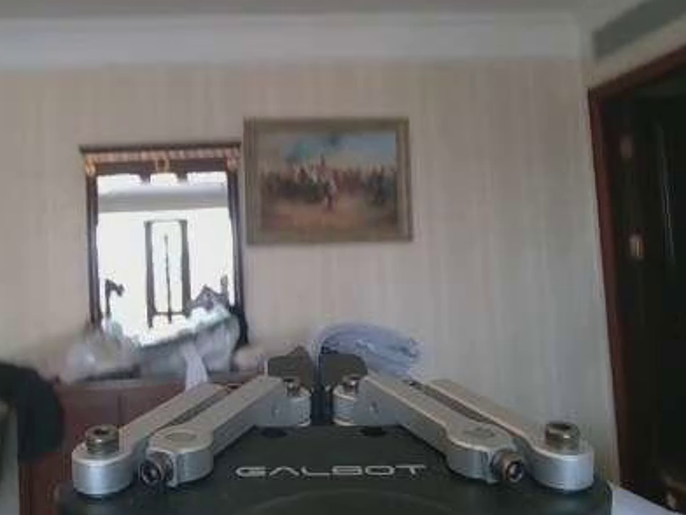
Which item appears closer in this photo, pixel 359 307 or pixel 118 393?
pixel 118 393

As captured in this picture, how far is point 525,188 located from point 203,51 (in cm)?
175.9

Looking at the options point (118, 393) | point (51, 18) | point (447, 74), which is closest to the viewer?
point (118, 393)

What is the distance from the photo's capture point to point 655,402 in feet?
11.607

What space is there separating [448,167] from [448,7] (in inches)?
31.02

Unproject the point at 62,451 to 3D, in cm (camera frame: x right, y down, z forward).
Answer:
(-109.2, 75.4, 263.4)

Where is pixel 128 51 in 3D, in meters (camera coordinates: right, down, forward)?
(-1.037, -0.996, 3.196)

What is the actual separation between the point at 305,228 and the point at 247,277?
36.6 centimetres

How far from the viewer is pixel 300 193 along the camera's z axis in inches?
131.52

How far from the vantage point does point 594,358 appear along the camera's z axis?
3.648m

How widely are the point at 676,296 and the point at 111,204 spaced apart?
9.081ft

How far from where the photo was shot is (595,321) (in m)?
3.655

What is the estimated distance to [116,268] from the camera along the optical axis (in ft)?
10.246

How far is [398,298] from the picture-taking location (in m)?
3.452

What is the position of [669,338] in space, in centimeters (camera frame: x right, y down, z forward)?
(157.2, 38.7, 353.8)

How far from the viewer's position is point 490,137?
11.685 ft

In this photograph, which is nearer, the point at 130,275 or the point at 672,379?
the point at 130,275

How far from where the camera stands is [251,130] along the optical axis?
3.299 m

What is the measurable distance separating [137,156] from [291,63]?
890mm

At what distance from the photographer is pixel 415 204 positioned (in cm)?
347.7

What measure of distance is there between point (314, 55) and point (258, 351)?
1492 millimetres

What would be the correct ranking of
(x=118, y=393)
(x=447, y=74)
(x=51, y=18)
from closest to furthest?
1. (x=118, y=393)
2. (x=51, y=18)
3. (x=447, y=74)

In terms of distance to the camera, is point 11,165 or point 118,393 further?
point 11,165
